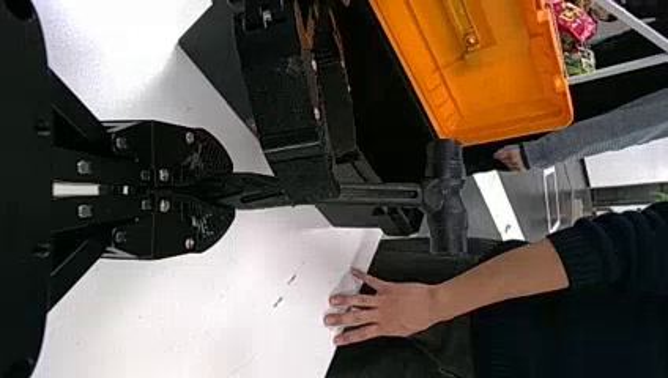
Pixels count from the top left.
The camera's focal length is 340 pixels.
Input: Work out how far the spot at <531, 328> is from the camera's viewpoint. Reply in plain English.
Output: Roughly 53.2 cm from the viewpoint.
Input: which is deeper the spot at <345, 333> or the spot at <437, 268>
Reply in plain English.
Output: My answer is the spot at <437, 268>.
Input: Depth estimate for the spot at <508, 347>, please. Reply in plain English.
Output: I'd say 54.1 cm.
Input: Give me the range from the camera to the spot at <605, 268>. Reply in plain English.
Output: 47.7 cm, roughly.
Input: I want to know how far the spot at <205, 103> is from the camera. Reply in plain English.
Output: 40.4 cm, roughly.
